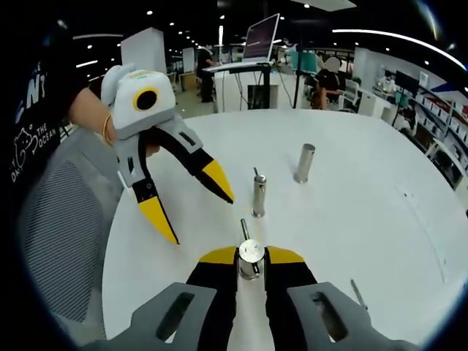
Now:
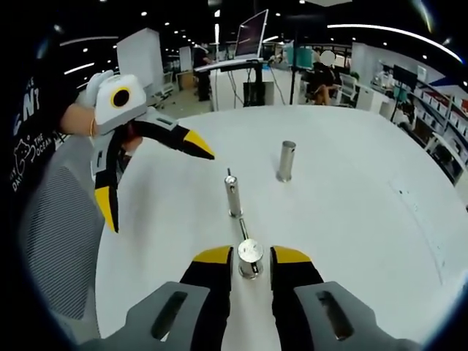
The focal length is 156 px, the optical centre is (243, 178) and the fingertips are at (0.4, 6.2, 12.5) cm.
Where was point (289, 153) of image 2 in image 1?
[309, 156]
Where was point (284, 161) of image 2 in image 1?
[303, 163]
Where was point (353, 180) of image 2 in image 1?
[362, 184]
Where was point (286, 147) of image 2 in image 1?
[306, 150]
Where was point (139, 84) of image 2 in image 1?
[168, 85]
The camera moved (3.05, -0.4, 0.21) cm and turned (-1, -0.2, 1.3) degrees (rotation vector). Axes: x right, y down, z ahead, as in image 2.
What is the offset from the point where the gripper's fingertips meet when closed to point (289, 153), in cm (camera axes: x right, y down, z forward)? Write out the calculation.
Same point in image 1: (309, 156)
Lens distortion: too large to triangulate
Estimated depth ≈ 20.9 cm
Right of the camera ≈ 6.4 cm
Down from the camera ≈ -3.5 cm
From the fingertips = (right, down, depth) - fingertips = (6.4, -3.5, 20.9) - (0.4, 6.2, 12.5) = (6.0, -9.7, 8.4) cm
Would closing now pinch that exact spot? no
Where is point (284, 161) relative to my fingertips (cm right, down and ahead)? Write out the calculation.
Same point in image 1: (303, 163)
Lens distortion: too large to triangulate
Estimated depth ≈ 22.2 cm
Right of the camera ≈ 5.9 cm
Down from the camera ≈ -2.6 cm
From the fingertips = (right, down, depth) - fingertips = (5.9, -2.6, 22.2) - (0.4, 6.2, 12.5) = (5.5, -8.8, 9.7) cm
Would closing now pinch that exact spot? no
